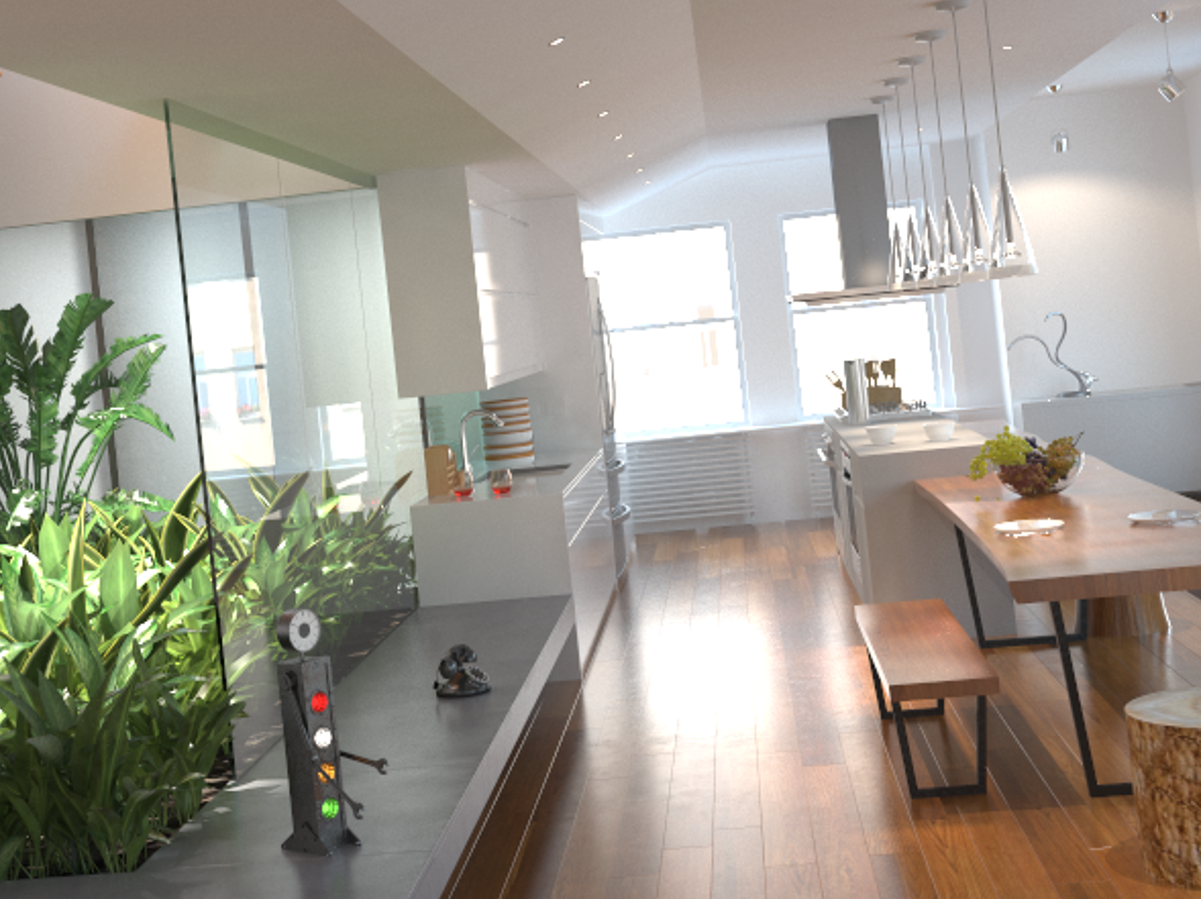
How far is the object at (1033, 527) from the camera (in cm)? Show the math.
Edge pixels: (994, 529), (1064, 524)
Physical size: about 23.2 cm
Apparent size = sqrt((1064 - 994)^2 + (529 - 524)^2) = 70 px
Focal length: about 1810 px
Distance = focal length * physical size / apparent size = 1810 * 23.2 / 70 = 599.9 cm
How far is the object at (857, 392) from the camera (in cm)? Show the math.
Edge pixels: (857, 358), (857, 425)
Physical size: about 35.9 cm
Apparent size = 425 - 358 = 67 px
Distance = focal length * physical size / apparent size = 1810 * 35.9 / 67 = 969.8 cm
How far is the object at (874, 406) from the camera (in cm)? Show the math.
Edge pixels: (841, 402), (902, 397)
Physical size: about 35.7 cm
Apparent size = sqrt((902 - 841)^2 + (402 - 397)^2) = 61 px
Distance = focal length * physical size / apparent size = 1810 * 35.7 / 61 = 1059.3 cm
